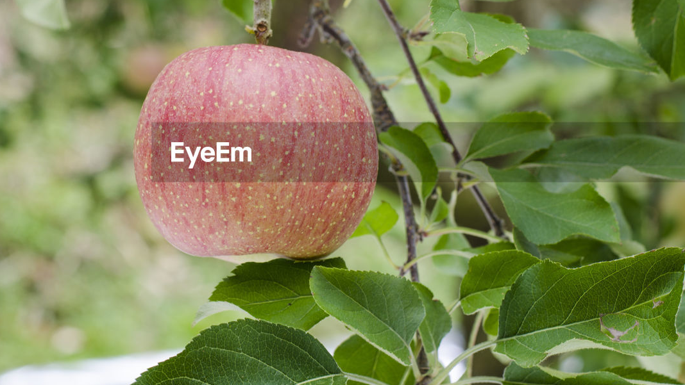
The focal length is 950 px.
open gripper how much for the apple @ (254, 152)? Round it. around 9 centimeters
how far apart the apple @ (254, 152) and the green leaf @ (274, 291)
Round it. around 6 centimeters
